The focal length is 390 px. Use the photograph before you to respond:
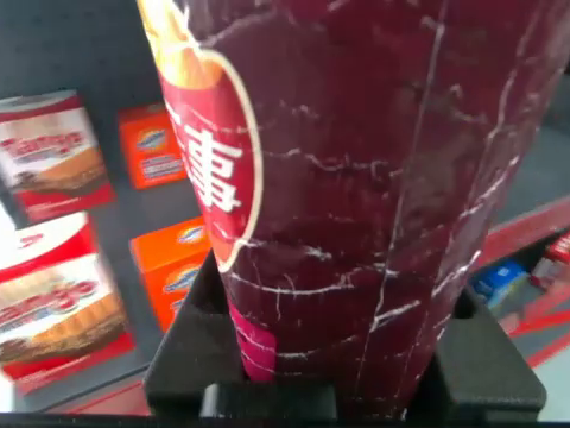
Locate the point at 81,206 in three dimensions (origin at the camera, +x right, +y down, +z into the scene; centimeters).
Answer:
(-23.7, -0.9, 45.2)

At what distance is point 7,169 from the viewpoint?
402 mm

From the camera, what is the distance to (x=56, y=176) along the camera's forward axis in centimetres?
42.3

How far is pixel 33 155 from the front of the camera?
402 mm

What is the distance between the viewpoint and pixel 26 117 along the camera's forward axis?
389 mm

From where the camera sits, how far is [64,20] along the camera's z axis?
0.370 meters

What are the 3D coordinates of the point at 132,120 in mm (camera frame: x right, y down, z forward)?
(-176, -108, 451)

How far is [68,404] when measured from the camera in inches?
12.59

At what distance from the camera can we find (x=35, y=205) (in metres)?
0.433

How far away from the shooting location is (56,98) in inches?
15.64

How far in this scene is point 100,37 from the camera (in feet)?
1.283
